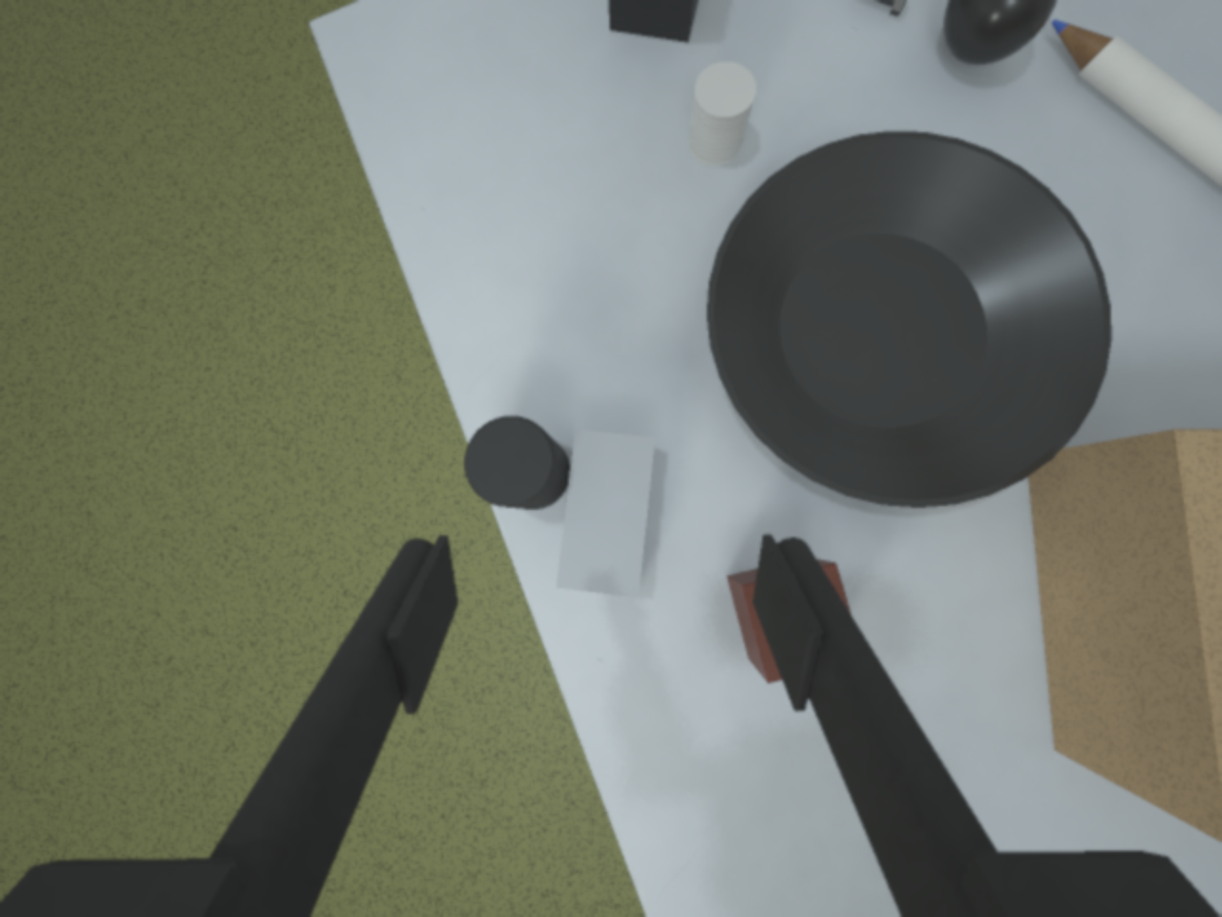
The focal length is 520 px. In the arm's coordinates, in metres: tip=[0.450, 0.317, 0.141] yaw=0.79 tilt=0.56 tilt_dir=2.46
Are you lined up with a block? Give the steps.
Block: pixel (606, 512)
Spot straight below the gripper: (622, 546)
Gap right in the picture ≈ -0.006 m
Gap up in the picture ≈ 0.012 m
Picture right, in the arm's axes = (cos(yaw), sin(yaw)) = (cos(0.79), sin(0.79)) = (0.704, 0.710)
Picture up, in the arm's axes = (-sin(yaw), cos(yaw)) = (-0.710, 0.704)
Move = gap right · picture right + gap up · picture up = -0.006 · (0.704, 0.710) + 0.012 · (-0.710, 0.704) = (-0.013, 0.004) m
New position = tip + move = (0.450, 0.317) + (-0.013, 0.004) = (0.437, 0.321) m
Length of the move = √((-0.013)² + 0.004²) = 0.014 m
Lined up (within 0.02 m)? 0.014 < 0.02, so yes
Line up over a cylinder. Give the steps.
Cylinder: pixel (516, 465)
Spot straight below the gripper: (622, 546)
Gap right in the picture ≈ -0.035 m
Gap up in the picture ≈ 0.028 m
Picture right, in the arm's axes = (cos(yaw), sin(yaw)) = (cos(0.79), sin(0.79)) = (0.704, 0.710)
Picture up, in the arm's axes = (-sin(yaw), cos(yaw)) = (-0.710, 0.704)
Move = gap right · picture right + gap up · picture up = -0.035 · (0.704, 0.710) + 0.028 · (-0.710, 0.704) = (-0.045, -0.005) m
New position = tip + move = (0.450, 0.317) + (-0.045, -0.005) = (0.405, 0.312) m
Length of the move = √((-0.045)² + (-0.005)²) = 0.045 m
Lined up already (within 0.02 m)? 0.045 ≥ 0.02, so no
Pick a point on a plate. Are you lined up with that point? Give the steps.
Plate: pixel (909, 319)
Spot straight below the gripper: (622, 546)
Gap right in the picture ≈ 0.121 m
Gap up in the picture ≈ 0.092 m
Picture right, in the arm's axes = (cos(yaw), sin(yaw)) = (cos(0.79), sin(0.79)) = (0.704, 0.710)
Picture up, in the arm's axes = (-sin(yaw), cos(yaw)) = (-0.710, 0.704)
Move = gap right · picture right + gap up · picture up = 0.121 · (0.704, 0.710) + 0.092 · (-0.710, 0.704) = (0.020, 0.151) m
New position = tip + move = (0.450, 0.317) + (0.020, 0.151) = (0.470, 0.468) m
Length of the move = √(0.020² + 0.151²) = 0.152 m
Lined up (within 0.02 m)? 0.152 ≥ 0.02, so no
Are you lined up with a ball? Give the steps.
Ball: pixel (991, 27)
Spot straight below the gripper: (622, 546)
Gap right in the picture ≈ 0.151 m
Gap up in the picture ≈ 0.204 m
Picture right, in the arm's axes = (cos(yaw), sin(yaw)) = (cos(0.79), sin(0.79)) = (0.704, 0.710)
Picture up, in the arm's axes = (-sin(yaw), cos(yaw)) = (-0.710, 0.704)
Move = gap right · picture right + gap up · picture up = 0.151 · (0.704, 0.710) + 0.204 · (-0.710, 0.704) = (-0.039, 0.251) m
New position = tip + move = (0.450, 0.317) + (-0.039, 0.251) = (0.411, 0.568) m
Length of the move = √((-0.039)² + 0.251²) = 0.254 m
Lined up (within 0.02 m)? 0.254 ≥ 0.02, so no
